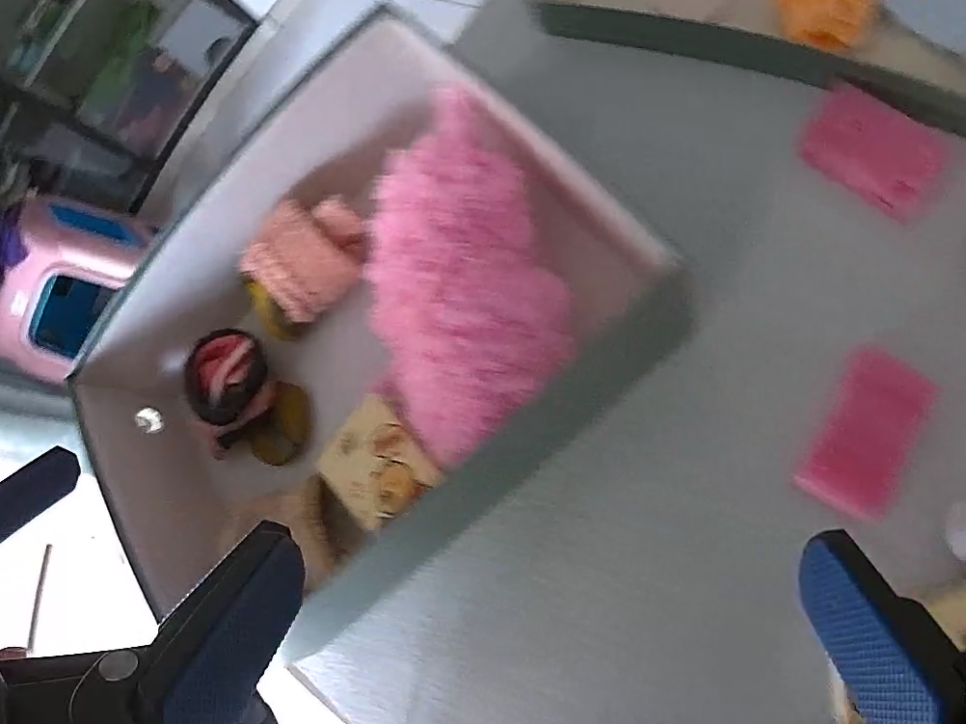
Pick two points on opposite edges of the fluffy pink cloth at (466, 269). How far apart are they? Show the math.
True span ~ 7.8 cm
Edges: (372, 306), (534, 244)
Span in the image = sqrt((534 - 372)**2 + (306 - 244)**2) = 173 px
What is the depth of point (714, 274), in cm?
27.0
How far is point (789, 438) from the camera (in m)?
0.247
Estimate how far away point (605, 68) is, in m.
0.308
